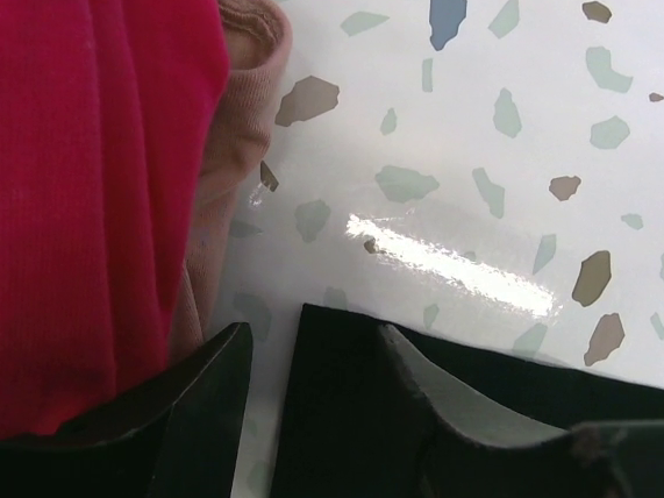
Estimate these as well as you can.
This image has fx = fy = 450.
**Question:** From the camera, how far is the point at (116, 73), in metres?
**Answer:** 0.070 metres

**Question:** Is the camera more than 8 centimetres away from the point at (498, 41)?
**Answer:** yes

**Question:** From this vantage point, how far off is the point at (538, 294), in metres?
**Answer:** 0.156 metres

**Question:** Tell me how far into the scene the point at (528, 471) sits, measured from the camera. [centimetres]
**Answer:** 3.9 centimetres

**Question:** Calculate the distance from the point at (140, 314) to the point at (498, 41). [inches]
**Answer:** 5.3 inches

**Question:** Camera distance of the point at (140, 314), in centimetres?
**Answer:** 8.7 centimetres

